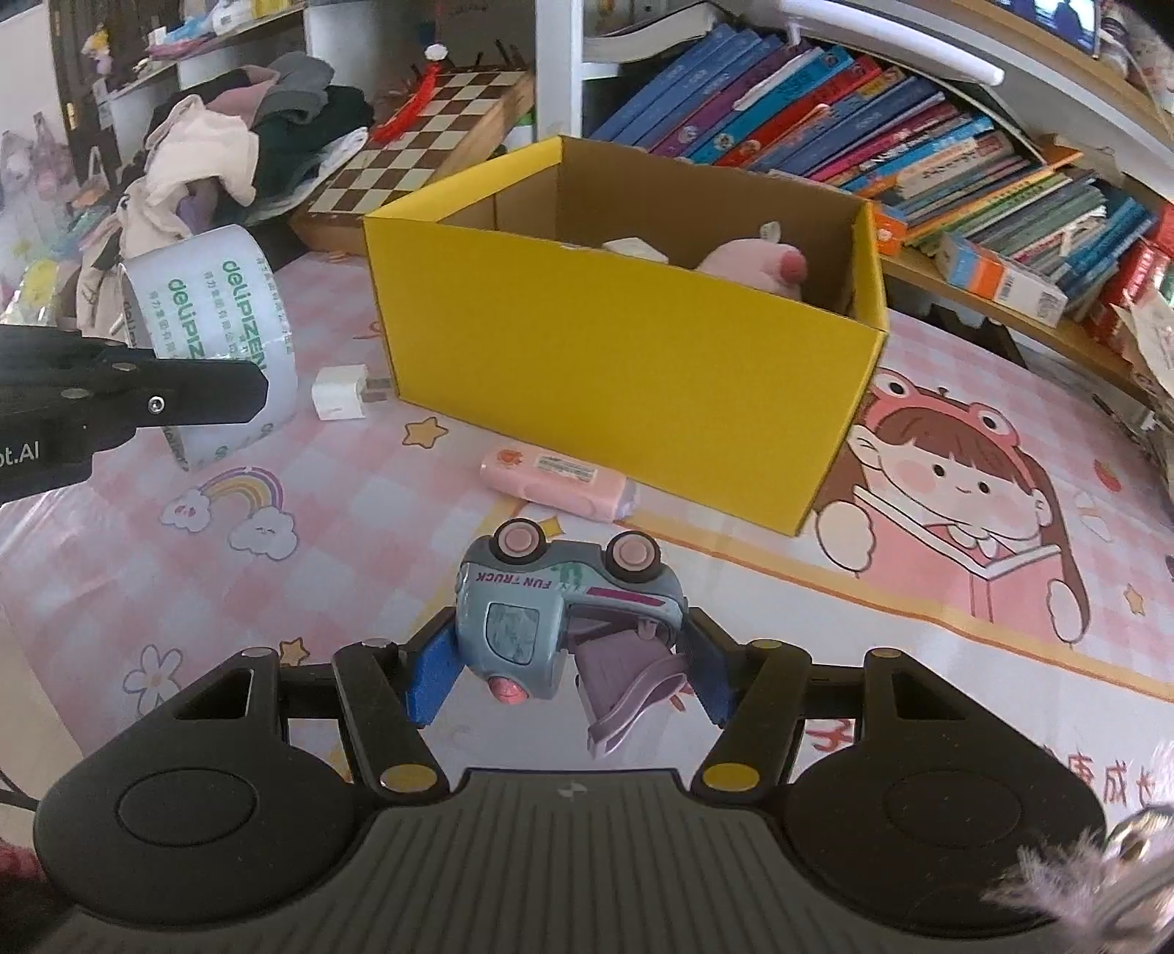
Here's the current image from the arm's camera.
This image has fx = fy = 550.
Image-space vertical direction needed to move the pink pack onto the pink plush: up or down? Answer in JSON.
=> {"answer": "up"}
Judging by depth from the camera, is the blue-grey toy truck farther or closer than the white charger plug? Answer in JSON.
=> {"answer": "closer"}
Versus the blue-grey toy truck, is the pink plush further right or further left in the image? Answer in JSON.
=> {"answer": "right"}
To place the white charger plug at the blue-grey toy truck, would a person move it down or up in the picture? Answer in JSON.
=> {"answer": "down"}
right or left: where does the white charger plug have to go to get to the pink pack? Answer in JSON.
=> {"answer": "right"}
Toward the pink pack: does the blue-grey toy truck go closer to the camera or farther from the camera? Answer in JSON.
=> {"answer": "farther"}
